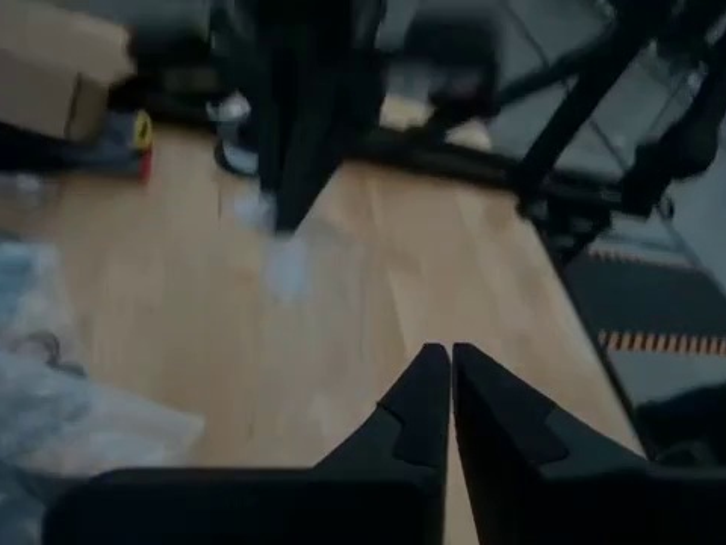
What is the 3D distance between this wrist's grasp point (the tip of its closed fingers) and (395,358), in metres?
0.351

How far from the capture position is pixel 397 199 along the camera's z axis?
2.010 feet

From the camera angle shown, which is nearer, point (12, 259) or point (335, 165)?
point (335, 165)

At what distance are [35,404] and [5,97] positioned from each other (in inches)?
8.89

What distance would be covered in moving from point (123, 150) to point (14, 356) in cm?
21.6

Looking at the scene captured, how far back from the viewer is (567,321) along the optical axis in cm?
57.1

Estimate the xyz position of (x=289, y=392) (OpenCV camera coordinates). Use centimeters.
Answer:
(-5.8, 9.7, 39.8)

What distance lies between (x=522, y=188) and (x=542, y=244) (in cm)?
10.3

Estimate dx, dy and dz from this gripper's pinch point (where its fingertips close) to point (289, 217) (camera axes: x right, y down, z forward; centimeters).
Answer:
(-5.4, -4.6, 12.8)

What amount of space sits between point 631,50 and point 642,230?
6.815 feet

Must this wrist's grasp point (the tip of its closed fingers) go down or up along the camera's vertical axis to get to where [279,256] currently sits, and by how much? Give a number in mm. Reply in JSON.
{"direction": "up", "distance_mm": 35}

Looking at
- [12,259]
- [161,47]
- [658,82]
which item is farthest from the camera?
[658,82]

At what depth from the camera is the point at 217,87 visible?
0.282 m

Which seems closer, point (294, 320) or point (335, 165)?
point (335, 165)

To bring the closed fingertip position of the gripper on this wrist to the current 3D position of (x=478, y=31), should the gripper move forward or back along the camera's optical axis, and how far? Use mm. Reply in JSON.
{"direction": "forward", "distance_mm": 102}

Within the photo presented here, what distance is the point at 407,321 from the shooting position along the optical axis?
19.19 inches

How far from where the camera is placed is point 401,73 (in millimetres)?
231

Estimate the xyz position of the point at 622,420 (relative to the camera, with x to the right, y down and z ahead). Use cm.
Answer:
(27.7, 15.8, 49.6)

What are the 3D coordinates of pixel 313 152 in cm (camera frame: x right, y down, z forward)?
(-2.2, -5.6, 23.2)

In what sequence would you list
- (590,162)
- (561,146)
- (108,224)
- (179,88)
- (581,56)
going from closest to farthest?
1. (179,88)
2. (108,224)
3. (581,56)
4. (561,146)
5. (590,162)

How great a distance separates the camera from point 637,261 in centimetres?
209.9

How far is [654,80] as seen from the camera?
4.136 m

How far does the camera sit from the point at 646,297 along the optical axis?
1.937 metres

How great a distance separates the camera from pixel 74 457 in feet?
1.062

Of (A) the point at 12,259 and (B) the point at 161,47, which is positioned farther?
(A) the point at 12,259

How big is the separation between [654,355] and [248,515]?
202.3 centimetres

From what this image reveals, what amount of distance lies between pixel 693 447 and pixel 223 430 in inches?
16.70
